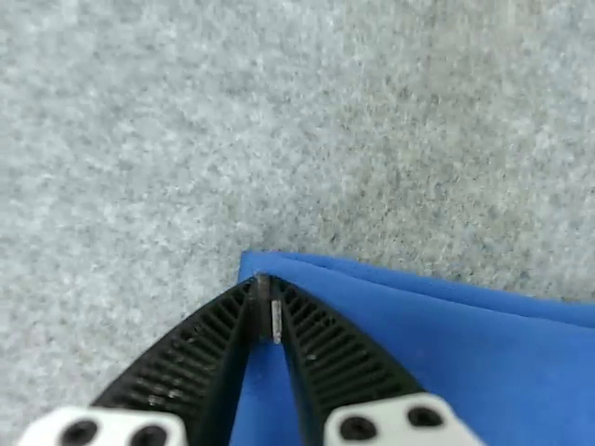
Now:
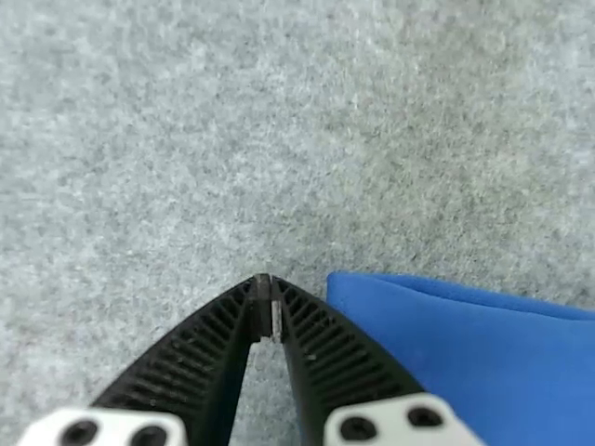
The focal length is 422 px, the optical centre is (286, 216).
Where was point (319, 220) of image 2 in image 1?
[222, 198]
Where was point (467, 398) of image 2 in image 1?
hidden
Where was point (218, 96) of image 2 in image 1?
[95, 54]
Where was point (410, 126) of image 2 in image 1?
[325, 91]
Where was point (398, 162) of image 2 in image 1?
[312, 131]
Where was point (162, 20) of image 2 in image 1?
out of view
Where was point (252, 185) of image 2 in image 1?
[141, 158]
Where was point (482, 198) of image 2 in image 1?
[408, 172]
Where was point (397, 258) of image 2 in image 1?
[314, 240]
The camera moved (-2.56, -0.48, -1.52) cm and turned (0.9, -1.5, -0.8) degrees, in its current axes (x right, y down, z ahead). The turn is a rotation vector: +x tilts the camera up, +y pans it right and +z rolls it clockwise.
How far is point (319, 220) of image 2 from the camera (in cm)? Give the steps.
In image 1: (222, 198)
Lens distortion: small
With the camera's turn undone = (222, 198) rotated by (-0.9, 1.5, 0.8) degrees = (234, 204)
Parallax in x = 234 - 319 = -85 px
Pixels from centre = 234 - 286 = -52 px
Depth = (focal length * move right - pixels from centre * move ahead) / parallax = (422 * (-2.56) - (-52) * (-1.52)) / (-85) = (-1080.32 - 79.04) / (-85) = -1159.36 / (-85) = 13.6 cm
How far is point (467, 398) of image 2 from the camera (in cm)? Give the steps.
In image 1: hidden, so can't triangulate
Depth ≈ 13.3 cm
